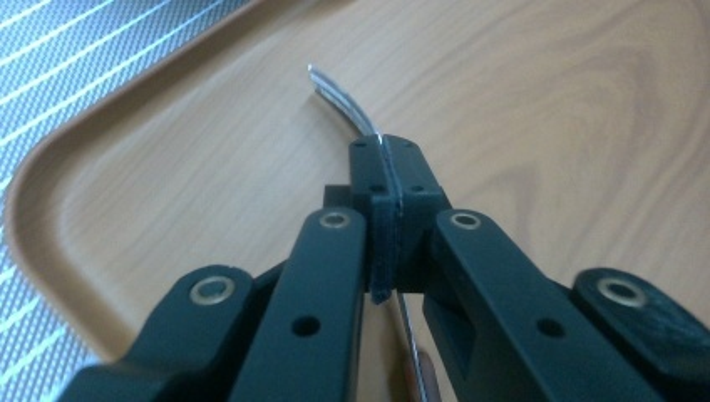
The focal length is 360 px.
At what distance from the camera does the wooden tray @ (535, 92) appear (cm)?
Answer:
About 16.0 cm.
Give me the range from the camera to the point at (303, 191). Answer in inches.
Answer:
About 5.2 in.
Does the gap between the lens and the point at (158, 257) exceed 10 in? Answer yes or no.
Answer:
No.
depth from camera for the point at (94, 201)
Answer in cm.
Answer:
About 12.0 cm.
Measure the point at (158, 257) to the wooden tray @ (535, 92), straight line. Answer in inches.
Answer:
About 6.5 in.
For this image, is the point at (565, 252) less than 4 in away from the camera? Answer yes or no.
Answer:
No.
